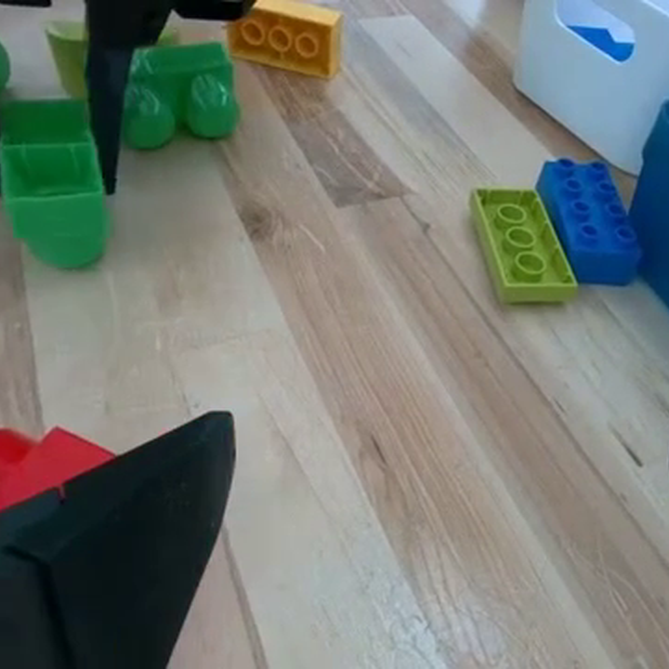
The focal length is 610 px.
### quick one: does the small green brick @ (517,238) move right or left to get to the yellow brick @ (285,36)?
Left.

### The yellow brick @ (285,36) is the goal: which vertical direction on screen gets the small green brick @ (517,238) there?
Up.

